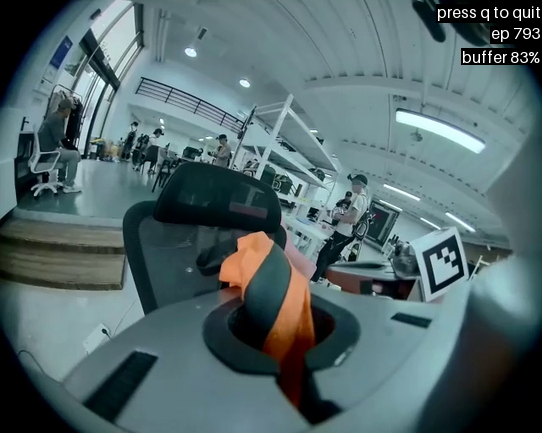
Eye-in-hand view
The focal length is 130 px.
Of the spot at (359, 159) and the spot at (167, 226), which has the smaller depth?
spot at (167, 226)

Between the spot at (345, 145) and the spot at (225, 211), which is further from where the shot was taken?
spot at (345, 145)

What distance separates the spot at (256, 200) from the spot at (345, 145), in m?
3.44

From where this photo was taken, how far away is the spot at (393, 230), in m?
5.44

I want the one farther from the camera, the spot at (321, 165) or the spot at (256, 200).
spot at (321, 165)

